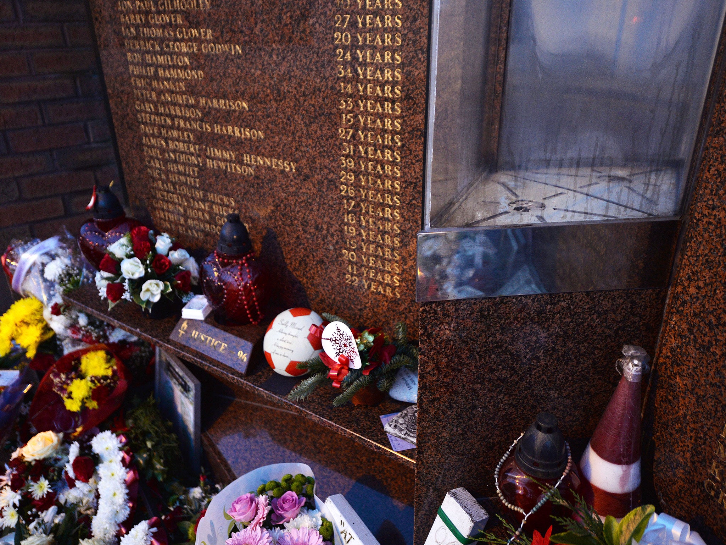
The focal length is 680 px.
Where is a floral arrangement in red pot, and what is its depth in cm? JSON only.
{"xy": [146, 269], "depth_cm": 165.3}
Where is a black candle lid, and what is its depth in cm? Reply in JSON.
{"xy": [542, 449], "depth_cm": 105.4}
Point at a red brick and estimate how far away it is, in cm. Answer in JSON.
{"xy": [47, 137], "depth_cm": 201.1}
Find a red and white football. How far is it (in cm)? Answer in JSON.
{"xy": [290, 341], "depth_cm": 142.5}
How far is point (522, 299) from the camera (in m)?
1.087
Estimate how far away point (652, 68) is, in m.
0.970
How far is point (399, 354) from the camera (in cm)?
136.1
